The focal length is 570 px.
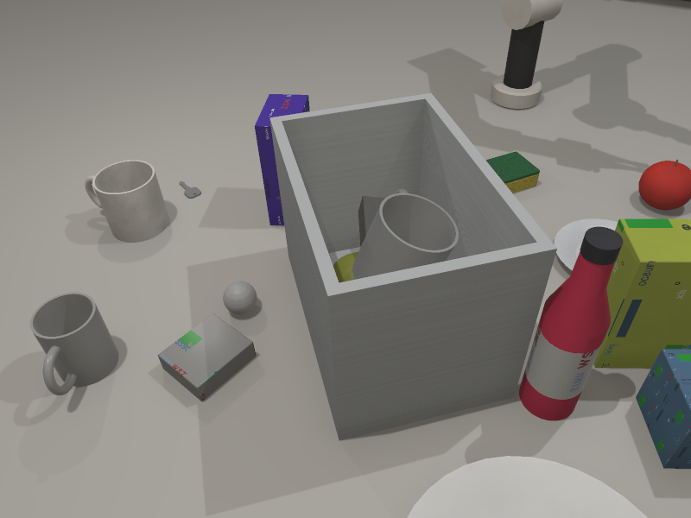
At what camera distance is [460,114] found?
110.3cm

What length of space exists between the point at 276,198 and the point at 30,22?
118.2 centimetres

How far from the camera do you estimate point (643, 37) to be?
52.82 inches

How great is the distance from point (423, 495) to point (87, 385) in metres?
0.402

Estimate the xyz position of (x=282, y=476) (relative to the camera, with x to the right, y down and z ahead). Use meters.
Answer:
(-0.064, 0.218, 0.575)

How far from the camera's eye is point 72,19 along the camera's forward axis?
1.557 m

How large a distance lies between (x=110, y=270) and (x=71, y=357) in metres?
0.204

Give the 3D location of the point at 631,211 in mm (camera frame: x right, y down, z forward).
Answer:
(435, -73, 867)

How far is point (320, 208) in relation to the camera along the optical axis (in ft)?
2.491

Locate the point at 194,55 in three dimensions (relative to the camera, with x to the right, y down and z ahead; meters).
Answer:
(-0.356, -0.481, 1.350)

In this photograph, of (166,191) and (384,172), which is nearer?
(384,172)

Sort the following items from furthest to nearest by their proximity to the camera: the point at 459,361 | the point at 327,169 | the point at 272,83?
the point at 272,83 → the point at 327,169 → the point at 459,361

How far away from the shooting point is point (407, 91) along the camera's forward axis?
1.181 meters

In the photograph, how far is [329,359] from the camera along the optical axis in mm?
536

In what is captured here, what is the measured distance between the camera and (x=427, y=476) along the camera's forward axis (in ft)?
1.867

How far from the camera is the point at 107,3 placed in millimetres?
1647

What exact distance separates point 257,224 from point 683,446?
60.7 centimetres

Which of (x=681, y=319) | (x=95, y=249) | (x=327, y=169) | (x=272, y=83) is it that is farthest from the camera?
(x=272, y=83)

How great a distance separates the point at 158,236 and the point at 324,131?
0.332 metres

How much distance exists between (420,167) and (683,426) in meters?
0.417

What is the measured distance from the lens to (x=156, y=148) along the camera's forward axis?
1048mm

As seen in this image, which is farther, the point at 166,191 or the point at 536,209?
the point at 166,191
